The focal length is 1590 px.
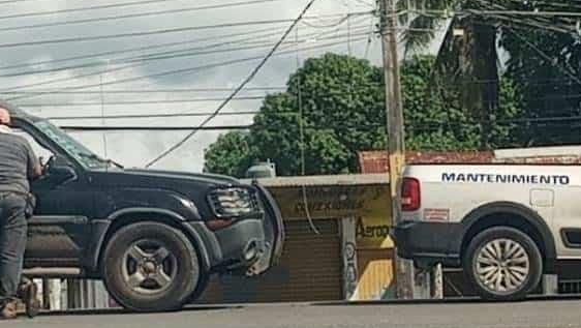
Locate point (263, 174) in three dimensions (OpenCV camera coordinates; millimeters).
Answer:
(-567, 214, 32951)

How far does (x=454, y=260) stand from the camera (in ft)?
49.3

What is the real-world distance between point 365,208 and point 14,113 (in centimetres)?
2128

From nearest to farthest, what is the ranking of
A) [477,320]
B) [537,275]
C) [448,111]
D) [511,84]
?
1. [477,320]
2. [537,275]
3. [511,84]
4. [448,111]

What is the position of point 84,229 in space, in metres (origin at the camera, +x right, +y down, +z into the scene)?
(-1.78, 0.56, 13.70)

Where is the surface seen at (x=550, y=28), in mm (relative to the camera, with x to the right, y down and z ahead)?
(6102, -3184, 37774)

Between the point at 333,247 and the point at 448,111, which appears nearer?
the point at 333,247

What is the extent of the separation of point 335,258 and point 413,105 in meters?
24.2

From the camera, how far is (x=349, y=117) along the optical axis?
205 ft

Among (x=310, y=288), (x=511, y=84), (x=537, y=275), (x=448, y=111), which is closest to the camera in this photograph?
(x=537, y=275)

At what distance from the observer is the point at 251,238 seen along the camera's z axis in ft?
46.4

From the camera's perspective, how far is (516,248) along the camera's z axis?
15006 millimetres

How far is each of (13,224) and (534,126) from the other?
1204 inches

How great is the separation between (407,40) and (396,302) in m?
26.3

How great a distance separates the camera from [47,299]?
2196 cm

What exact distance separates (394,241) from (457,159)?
137 inches

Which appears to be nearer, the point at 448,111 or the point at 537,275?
the point at 537,275

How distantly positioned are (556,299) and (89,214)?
476 centimetres

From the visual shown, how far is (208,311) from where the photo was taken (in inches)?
553

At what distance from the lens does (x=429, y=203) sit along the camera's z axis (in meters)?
15.0

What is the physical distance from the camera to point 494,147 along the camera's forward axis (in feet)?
158

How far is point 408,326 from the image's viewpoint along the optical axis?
12137mm
